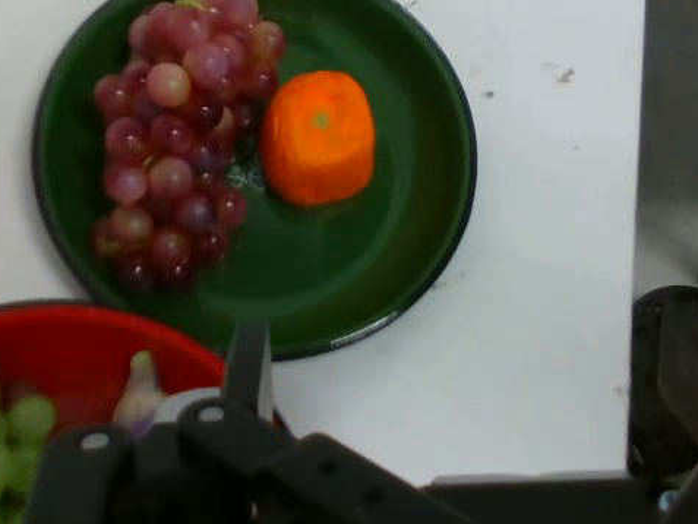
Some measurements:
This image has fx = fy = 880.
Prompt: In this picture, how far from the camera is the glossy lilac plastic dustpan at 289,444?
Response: No glossy lilac plastic dustpan in this image.

Prompt: Can you see the red grapes? Yes or no?
Response: Yes.

Prompt: Give a pixel on the red plate, and its distance along the optical axis in centimetres.
Response: 69,343, 40.5 cm

Prompt: depth from camera for the orange
Response: Around 42.6 cm.

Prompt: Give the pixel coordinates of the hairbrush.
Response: Not found.

